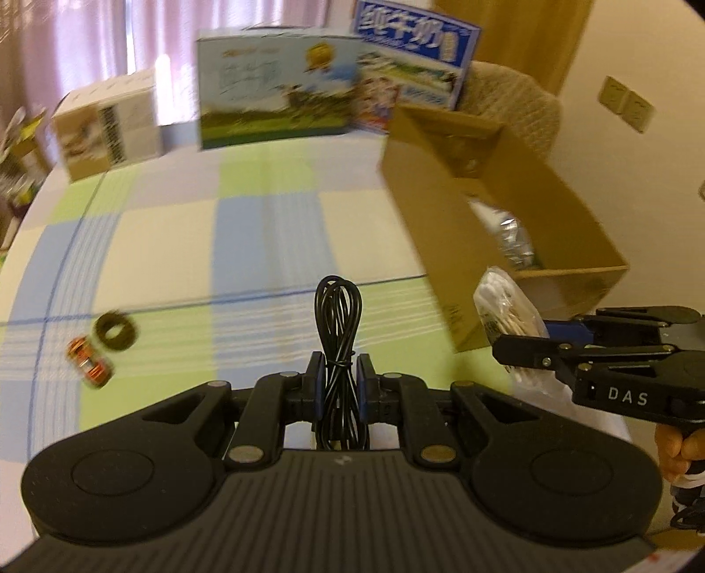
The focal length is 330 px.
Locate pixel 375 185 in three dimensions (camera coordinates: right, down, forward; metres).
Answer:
(0.052, -0.149, 0.502)

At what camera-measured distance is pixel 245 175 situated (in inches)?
18.43

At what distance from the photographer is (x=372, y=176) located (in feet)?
1.69

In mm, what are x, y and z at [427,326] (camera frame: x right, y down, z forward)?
(93, 51, 351)

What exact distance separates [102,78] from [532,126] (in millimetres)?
1632

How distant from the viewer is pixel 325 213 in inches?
17.32

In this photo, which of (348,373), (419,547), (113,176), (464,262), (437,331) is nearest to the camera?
(419,547)

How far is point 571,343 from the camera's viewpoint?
147mm

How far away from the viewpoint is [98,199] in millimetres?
392

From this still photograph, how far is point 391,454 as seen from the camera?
60 mm

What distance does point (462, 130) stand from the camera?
18.72 inches

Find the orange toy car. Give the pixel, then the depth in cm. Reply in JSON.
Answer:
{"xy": [88, 364], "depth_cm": 23.6}

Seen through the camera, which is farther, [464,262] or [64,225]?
[64,225]

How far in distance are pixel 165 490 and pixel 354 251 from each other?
372mm

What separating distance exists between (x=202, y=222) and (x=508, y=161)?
0.49m

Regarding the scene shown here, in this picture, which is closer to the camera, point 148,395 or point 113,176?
point 148,395

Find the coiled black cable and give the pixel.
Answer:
(338, 309)

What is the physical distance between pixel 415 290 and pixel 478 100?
554mm

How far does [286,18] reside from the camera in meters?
1.02
